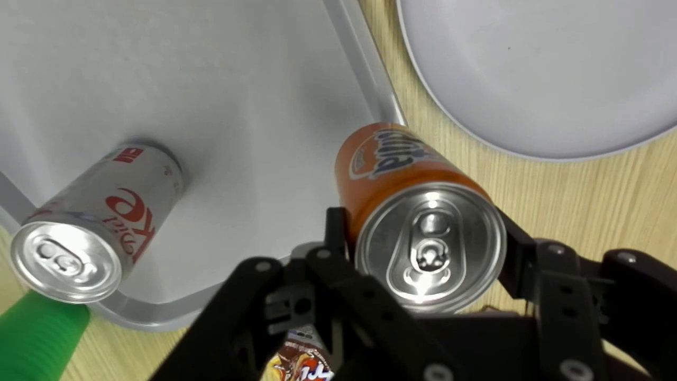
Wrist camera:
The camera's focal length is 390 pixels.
<question>Which is closer: the silver Diet Coke can seen at column 81, row 241, the orange can seen at column 426, row 229?</question>
<answer>The orange can is nearer.</answer>
<question>What distance is there between the silver Diet Coke can seen at column 81, row 241 and the orange can seen at column 426, row 229?</question>
<answer>Best guess: 0.171 metres.</answer>
<question>How broad is the silver Diet Coke can seen at column 81, row 241?</question>
<answer>I'd estimate 0.055 metres.</answer>
